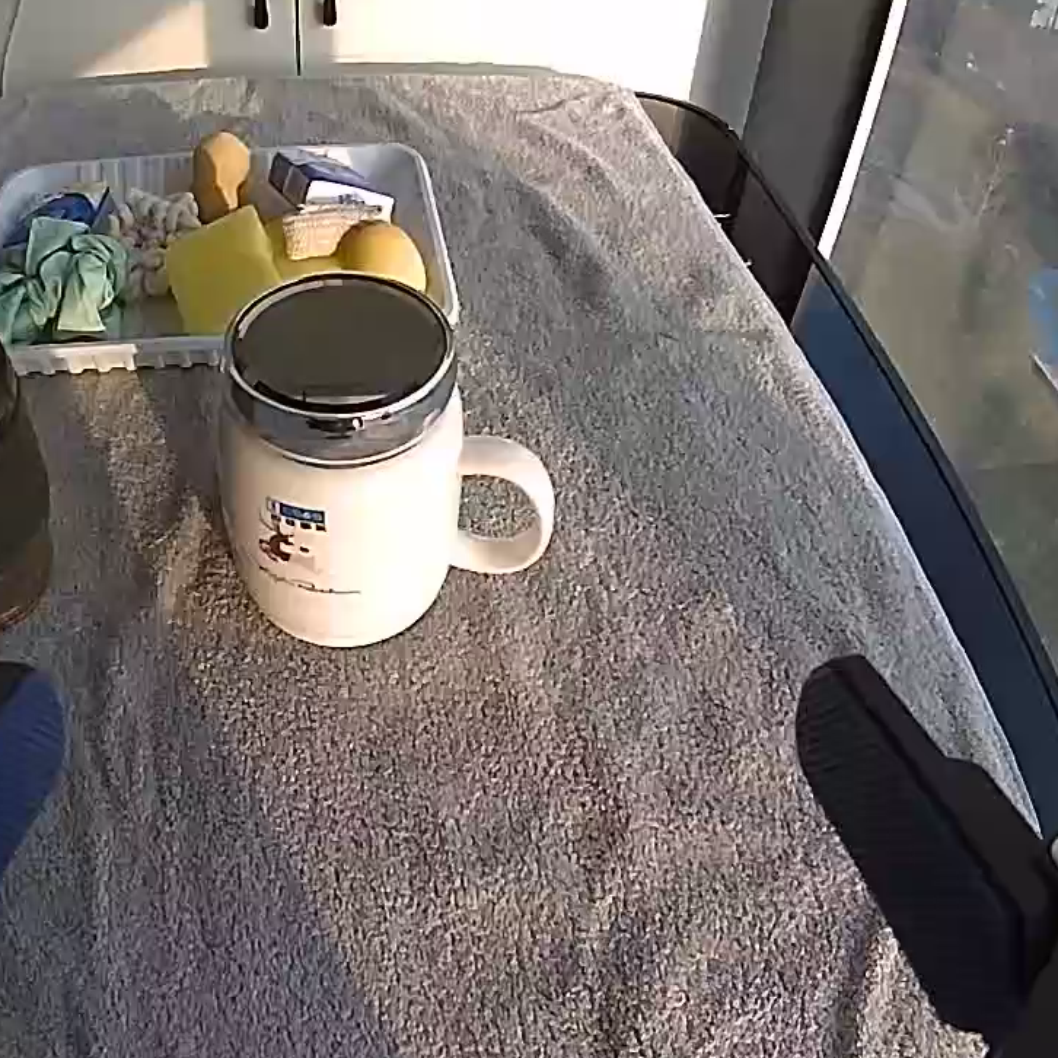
The white mug measures 9.2 centimetres across.
Comparing the grey towel and the white tray, the smaller distance from the camera belongs to the grey towel.
The segment joining the yellow sponge near x=216, y=264 and the grey towel near x=475, y=949 has a length of 33.7 centimetres.
Of the white mug and the green cloth, the one farther from the camera is the green cloth.
